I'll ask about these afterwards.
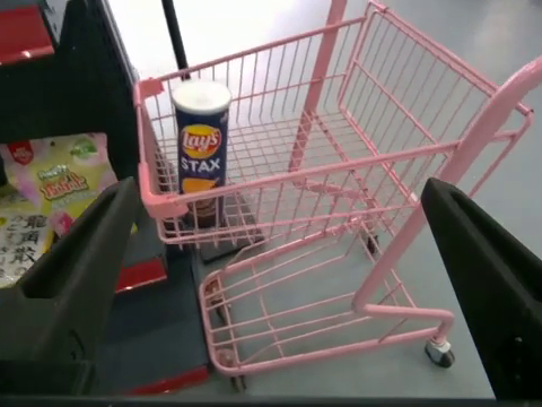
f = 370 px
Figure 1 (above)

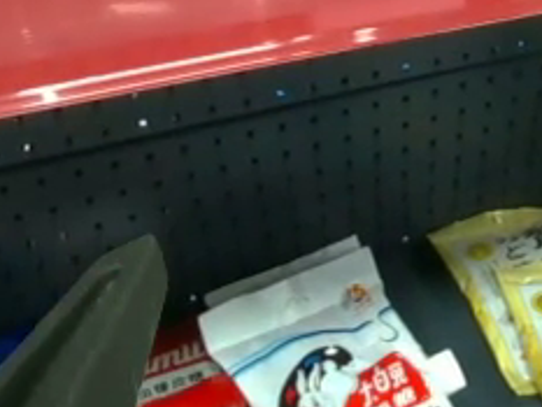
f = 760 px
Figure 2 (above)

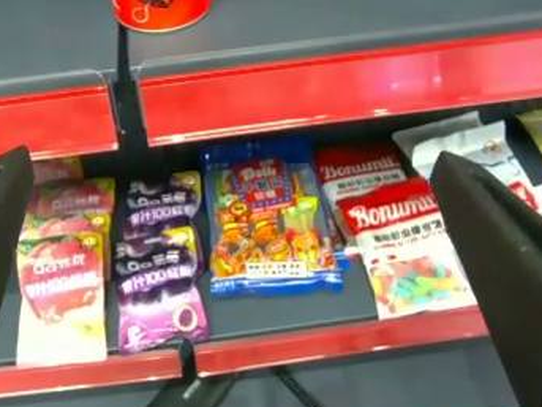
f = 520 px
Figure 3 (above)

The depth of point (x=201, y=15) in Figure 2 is 188 millimetres.
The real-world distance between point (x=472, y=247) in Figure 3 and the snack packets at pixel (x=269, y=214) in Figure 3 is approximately 583 millimetres.
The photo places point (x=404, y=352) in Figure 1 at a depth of 1124 millimetres.
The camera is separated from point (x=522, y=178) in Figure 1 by 1578 millimetres.
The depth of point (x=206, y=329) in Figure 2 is 556 millimetres.
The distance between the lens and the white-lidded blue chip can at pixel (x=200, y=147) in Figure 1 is 434 millimetres.
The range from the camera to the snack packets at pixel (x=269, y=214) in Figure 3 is 696 millimetres.
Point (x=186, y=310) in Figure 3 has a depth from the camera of 627 millimetres.
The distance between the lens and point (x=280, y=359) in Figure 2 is 539 millimetres.
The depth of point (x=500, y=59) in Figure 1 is 2319 millimetres.
